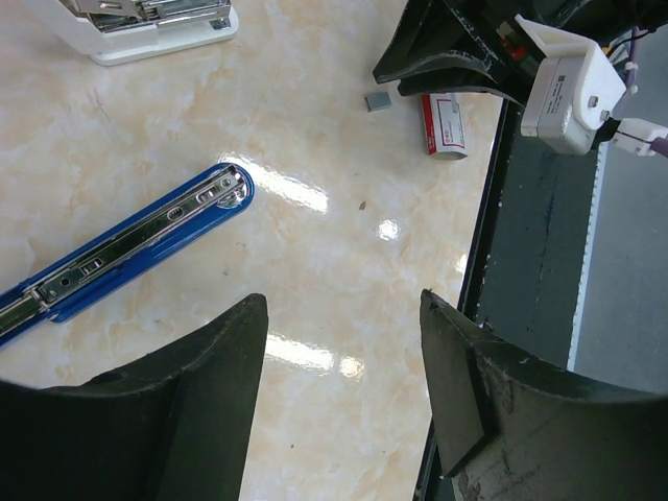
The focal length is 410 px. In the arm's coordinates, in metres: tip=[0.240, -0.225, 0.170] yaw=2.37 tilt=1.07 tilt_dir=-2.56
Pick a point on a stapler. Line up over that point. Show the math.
Stapler: at (117, 31)
Where the gripper would land: (267, 310)
Error right in the image ≈ -0.104 m
Error up in the image ≈ 0.170 m
Image right, in the arm's axes = (cos(yaw), sin(yaw)) = (cos(2.37), sin(2.37)) = (-0.717, 0.697)
Image up, in the arm's axes = (-sin(yaw), cos(yaw)) = (-0.697, -0.717)
Move = error right * image right + error up * image up = -0.104 * (-0.717, 0.697) + 0.170 * (-0.697, -0.717) = (-0.044, -0.194) m
Target = tip + move = (0.240, -0.225) + (-0.044, -0.194) = (0.196, -0.419) m
Distance to move = sqrt((-0.044)^2 + (-0.194)^2) = 0.199 m
Lined up before moving (within 0.02 m)? 0.199 >= 0.02, so no
